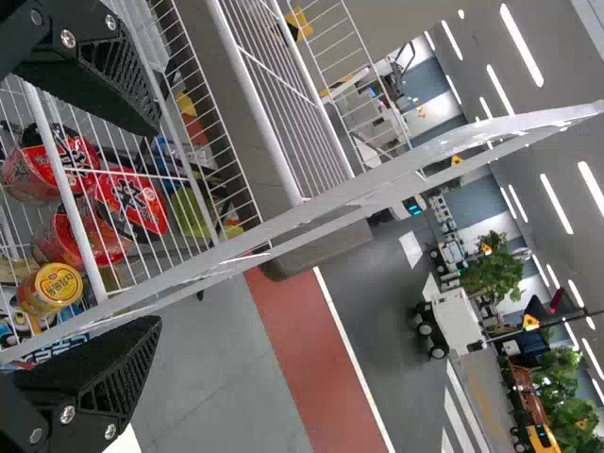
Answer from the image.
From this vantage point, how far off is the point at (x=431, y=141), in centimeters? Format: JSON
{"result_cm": 28.9}
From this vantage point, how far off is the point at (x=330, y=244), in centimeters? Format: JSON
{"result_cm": 89.0}
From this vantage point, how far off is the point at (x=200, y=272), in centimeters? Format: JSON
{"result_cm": 37.2}
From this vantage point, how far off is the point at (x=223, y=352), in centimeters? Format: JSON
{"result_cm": 156.3}
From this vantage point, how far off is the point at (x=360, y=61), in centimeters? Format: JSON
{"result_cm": 223.9}
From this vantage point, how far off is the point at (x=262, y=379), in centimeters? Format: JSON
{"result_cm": 172.2}
